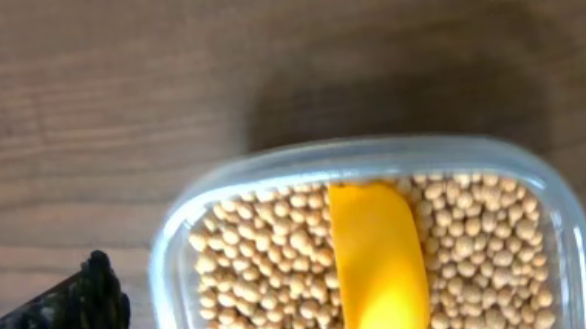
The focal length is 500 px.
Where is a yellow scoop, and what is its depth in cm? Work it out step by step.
Position in the image: (373, 229)
Edges: (341, 288), (423, 276)
Size in pixels = √((423 − 341)² + (288 − 276)²) = 83 px
Real size ≈ 3.1 cm
Distance from the camera = focal length × real size ÷ size in pixels = 500 × 3.1 ÷ 83 = 18.7 cm
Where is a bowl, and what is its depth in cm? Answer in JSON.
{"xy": [395, 156], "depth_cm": 17.5}
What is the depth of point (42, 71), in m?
0.252
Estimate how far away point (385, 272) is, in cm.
18.1
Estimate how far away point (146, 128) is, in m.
0.253
